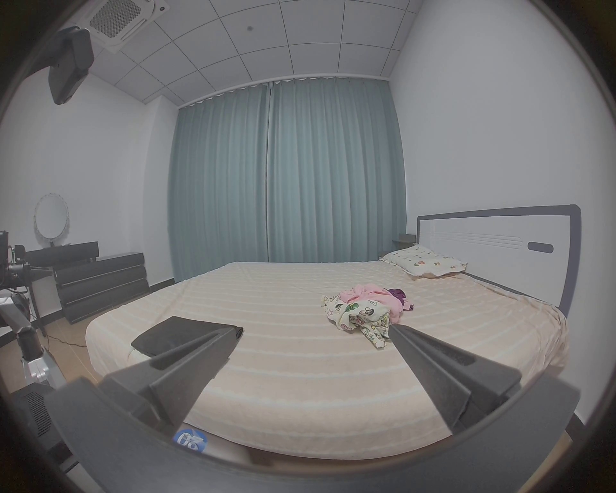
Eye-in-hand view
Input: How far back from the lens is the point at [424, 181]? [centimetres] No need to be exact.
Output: 140
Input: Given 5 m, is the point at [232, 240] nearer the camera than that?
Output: yes
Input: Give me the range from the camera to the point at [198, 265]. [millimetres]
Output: 2108
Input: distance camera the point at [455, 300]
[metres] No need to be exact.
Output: 0.60
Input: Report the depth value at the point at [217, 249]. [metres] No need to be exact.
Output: 2.06
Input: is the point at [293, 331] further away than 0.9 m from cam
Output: no
